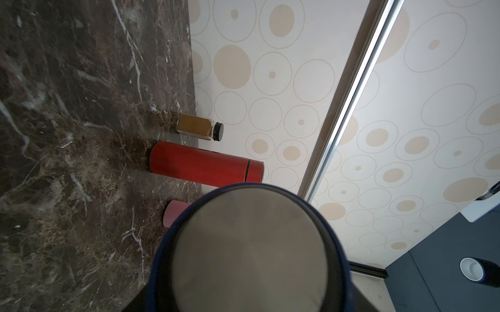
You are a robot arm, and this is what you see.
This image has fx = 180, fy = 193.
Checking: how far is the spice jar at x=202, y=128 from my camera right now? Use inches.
16.3
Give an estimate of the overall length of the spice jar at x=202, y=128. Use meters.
0.112
